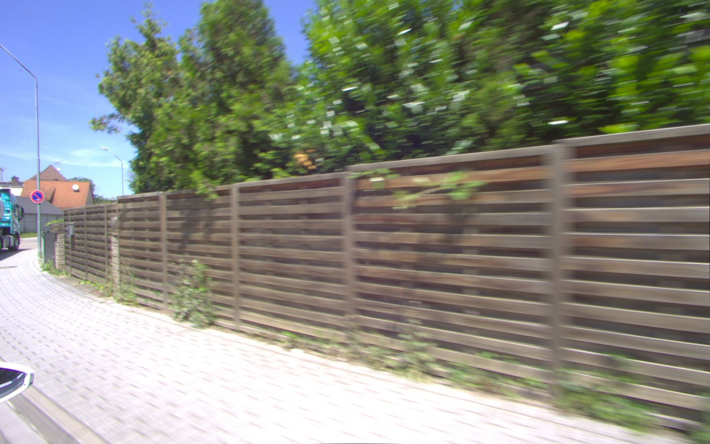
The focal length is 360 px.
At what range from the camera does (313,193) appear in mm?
3788

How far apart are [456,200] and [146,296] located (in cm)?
551

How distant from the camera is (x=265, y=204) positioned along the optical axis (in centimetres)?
428

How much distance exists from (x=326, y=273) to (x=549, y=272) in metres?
2.06

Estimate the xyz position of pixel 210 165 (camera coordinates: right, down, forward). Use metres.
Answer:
(-1.92, -0.81, 4.81)

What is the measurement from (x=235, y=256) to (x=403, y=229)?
2.42 m

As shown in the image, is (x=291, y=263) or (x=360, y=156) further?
(x=360, y=156)

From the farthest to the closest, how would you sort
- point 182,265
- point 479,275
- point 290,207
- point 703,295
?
1. point 182,265
2. point 290,207
3. point 479,275
4. point 703,295

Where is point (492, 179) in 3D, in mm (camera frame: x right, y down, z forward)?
(1037, -359, 2756)

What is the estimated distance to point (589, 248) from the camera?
2.43 m

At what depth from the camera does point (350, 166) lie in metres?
4.22

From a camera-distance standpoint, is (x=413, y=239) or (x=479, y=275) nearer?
(x=479, y=275)

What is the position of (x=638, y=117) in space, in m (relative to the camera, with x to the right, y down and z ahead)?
(2.26, -0.86, 2.90)

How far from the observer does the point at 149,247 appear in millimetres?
6026

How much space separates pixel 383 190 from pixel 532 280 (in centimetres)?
139

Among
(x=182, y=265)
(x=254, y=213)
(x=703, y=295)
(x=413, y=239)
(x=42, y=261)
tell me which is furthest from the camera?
(x=42, y=261)

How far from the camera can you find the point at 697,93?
2.74m

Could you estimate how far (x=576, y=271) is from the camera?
2482 mm

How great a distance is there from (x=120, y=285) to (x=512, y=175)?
6.88 metres

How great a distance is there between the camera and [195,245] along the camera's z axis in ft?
16.9

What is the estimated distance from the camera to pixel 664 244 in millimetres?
2207

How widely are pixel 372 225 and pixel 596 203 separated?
5.69ft

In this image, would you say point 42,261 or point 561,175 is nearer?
point 561,175
